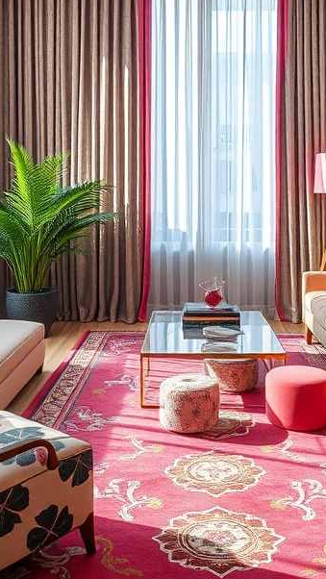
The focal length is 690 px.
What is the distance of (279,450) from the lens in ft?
10.5

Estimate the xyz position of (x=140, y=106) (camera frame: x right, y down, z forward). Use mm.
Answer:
(-197, -1617, 5973)

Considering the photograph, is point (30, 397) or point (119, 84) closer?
point (30, 397)

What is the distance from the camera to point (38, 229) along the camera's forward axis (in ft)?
17.6

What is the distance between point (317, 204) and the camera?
5.99 m

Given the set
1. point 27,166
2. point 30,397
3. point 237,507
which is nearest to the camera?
point 237,507

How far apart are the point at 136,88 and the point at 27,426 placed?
4.20 meters

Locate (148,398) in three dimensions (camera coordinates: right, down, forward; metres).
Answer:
(-0.08, 0.61, 3.97)

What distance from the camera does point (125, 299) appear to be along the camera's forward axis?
20.4 feet

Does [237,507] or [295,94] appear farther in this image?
[295,94]

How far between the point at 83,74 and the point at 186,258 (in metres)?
1.86

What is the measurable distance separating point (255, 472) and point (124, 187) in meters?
3.62

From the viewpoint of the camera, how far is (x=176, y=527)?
253 centimetres

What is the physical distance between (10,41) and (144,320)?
8.94 ft

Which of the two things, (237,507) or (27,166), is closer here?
(237,507)

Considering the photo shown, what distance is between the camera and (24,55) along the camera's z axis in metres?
5.95

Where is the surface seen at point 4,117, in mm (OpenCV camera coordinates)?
(-1401, -1517, 6037)

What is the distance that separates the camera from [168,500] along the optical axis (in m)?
2.74

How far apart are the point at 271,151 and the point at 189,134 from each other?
747mm

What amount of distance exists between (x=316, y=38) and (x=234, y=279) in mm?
2252

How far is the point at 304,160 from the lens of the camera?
5.95 m

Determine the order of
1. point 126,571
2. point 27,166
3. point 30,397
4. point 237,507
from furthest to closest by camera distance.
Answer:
1. point 27,166
2. point 30,397
3. point 237,507
4. point 126,571

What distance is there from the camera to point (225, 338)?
3.93 m
